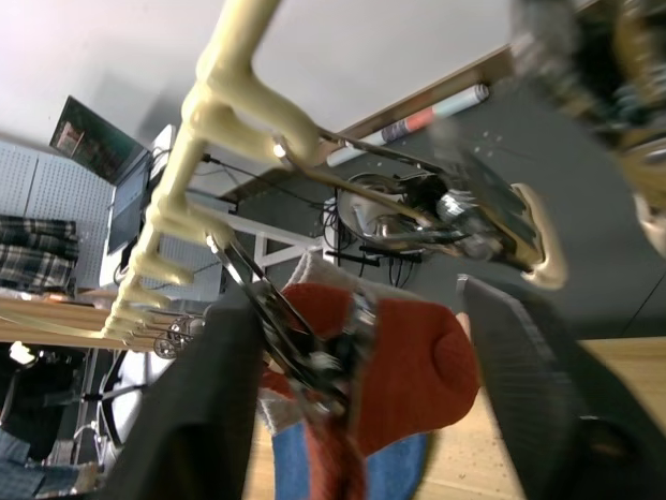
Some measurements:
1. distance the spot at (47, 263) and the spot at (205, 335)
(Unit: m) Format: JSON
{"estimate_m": 1.575}
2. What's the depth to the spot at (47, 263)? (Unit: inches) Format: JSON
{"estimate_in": 53.5}
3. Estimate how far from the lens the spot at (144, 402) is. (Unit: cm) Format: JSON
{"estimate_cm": 6.5}
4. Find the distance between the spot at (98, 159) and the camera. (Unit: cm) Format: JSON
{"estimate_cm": 125.4}
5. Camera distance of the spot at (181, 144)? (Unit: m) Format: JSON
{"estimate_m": 0.093}
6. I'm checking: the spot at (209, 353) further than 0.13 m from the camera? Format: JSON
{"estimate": false}
